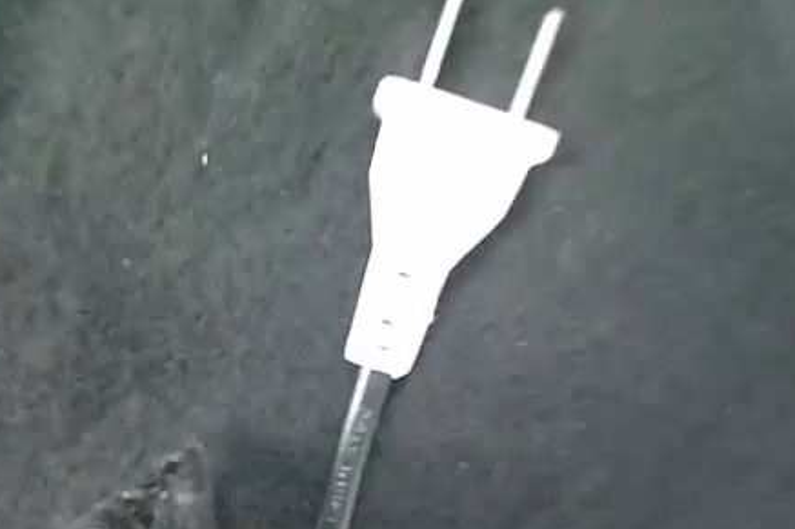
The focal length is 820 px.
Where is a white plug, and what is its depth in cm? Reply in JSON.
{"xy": [453, 157], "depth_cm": 11.9}
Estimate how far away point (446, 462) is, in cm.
12.9
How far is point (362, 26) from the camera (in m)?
0.115
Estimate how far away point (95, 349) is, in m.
0.122
